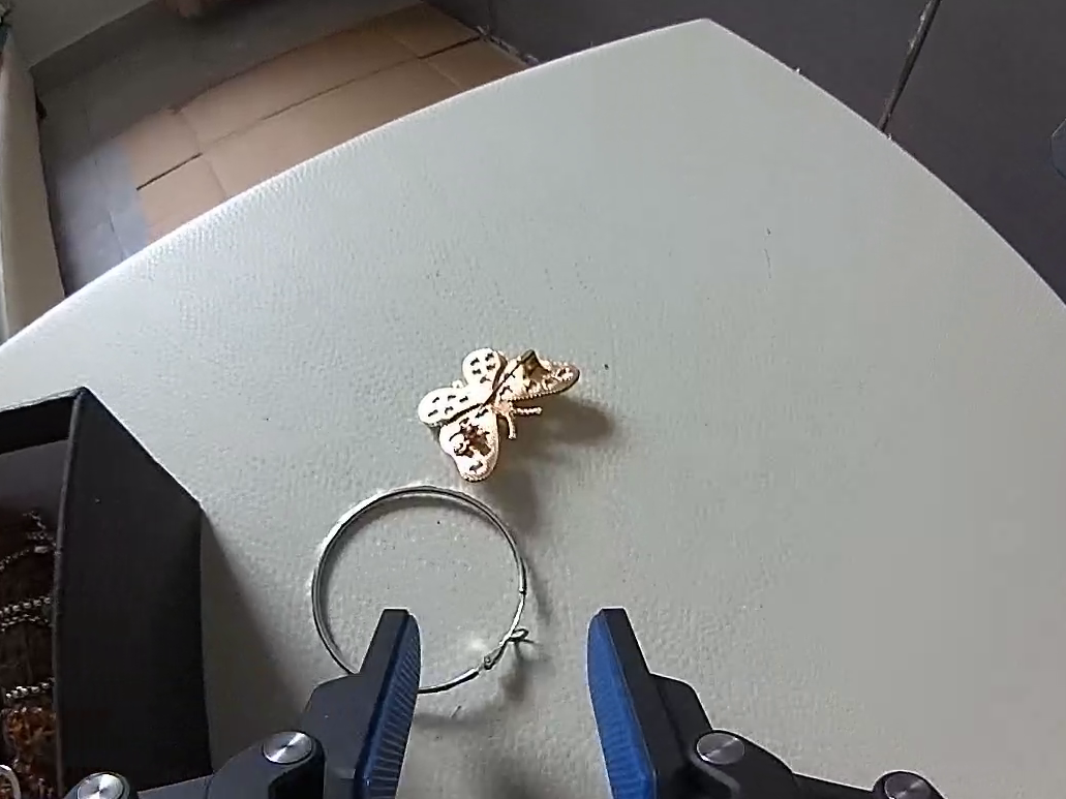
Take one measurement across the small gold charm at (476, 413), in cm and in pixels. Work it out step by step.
Real span: about 3.4 cm
Opposite edges: (443, 450), (534, 352)
Apparent span = sqrt((534 - 443)^2 + (450 - 352)^2) = 134 px
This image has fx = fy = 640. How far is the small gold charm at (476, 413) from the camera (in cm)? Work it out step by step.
Depth = focal length * real span / apparent span = 640 * 3.4 / 134 = 16.2 cm
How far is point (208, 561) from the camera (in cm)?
14.9
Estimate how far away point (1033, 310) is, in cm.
17.5
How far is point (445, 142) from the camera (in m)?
0.21
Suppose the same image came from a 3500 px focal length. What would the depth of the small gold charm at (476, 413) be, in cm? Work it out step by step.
Depth = focal length * real span / apparent span = 3500 * 3.4 / 134 = 88.8 cm
